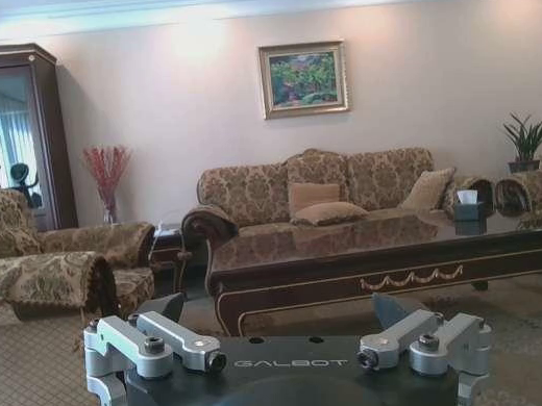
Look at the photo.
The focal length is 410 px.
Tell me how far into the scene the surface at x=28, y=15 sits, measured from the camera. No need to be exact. About 356 centimeters
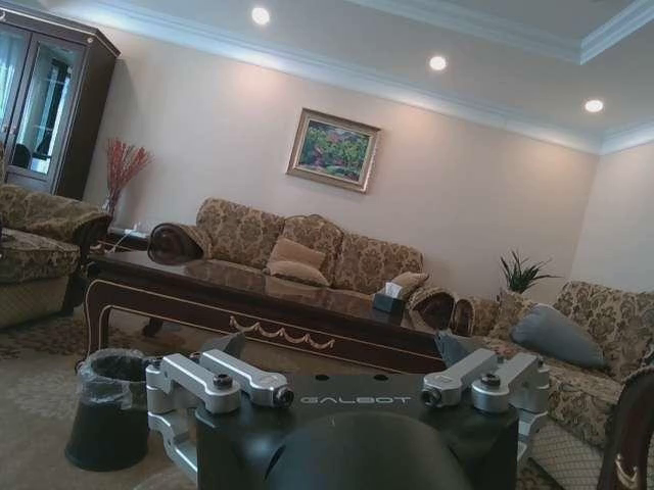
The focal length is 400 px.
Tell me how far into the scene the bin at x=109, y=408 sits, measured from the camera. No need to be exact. About 112 centimeters
